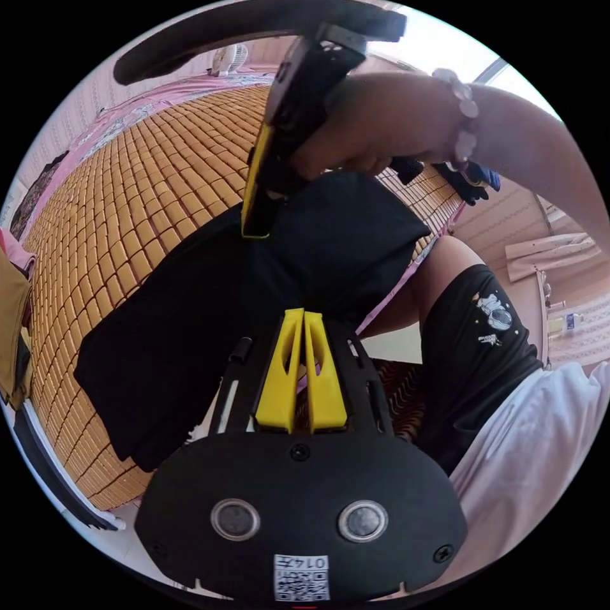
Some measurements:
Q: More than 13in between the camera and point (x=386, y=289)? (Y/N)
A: N
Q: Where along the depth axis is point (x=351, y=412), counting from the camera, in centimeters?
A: 6.1cm
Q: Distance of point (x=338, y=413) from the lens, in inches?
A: 2.4in
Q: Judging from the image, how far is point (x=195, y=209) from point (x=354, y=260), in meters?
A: 0.220m
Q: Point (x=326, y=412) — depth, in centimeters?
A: 6.2cm
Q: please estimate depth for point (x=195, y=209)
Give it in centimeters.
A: 19.5cm
